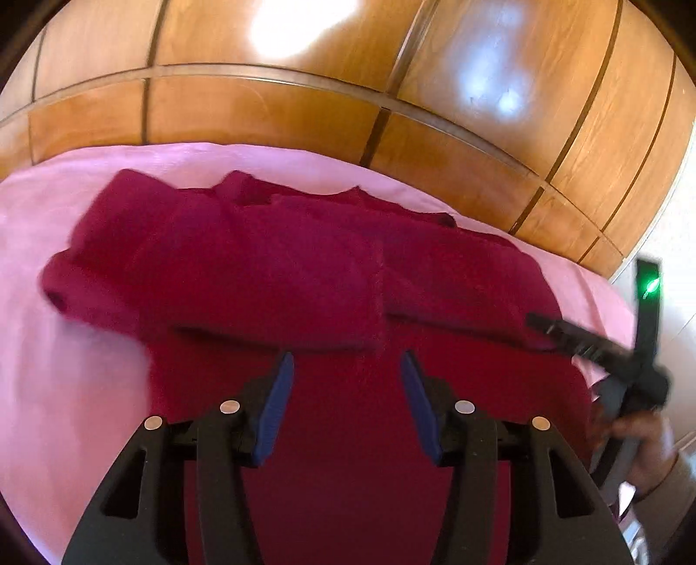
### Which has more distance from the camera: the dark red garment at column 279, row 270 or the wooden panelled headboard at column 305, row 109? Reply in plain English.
The wooden panelled headboard is deeper.

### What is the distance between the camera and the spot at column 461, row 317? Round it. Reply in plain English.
Close to 0.21 m.

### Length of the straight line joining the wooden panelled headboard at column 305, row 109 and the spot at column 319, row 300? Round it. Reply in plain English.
Somewhere around 0.32 m.

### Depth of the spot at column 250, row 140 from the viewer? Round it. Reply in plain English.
0.36 m or so.

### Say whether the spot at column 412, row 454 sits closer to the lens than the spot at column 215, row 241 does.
Yep

